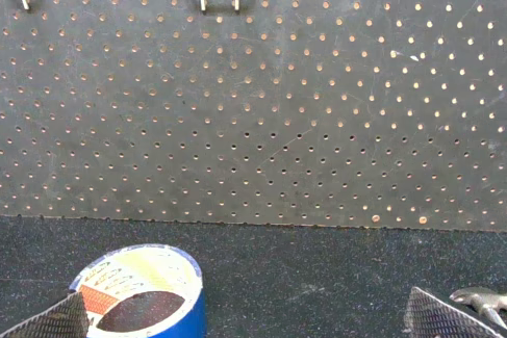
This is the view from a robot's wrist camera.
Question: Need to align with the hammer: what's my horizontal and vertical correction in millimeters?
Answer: Right 194 mm; down 140 mm

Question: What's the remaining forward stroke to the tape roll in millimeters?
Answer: Around 143 mm

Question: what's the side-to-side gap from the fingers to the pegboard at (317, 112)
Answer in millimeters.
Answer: Right 62 mm

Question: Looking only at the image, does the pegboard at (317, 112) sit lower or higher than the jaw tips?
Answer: Higher

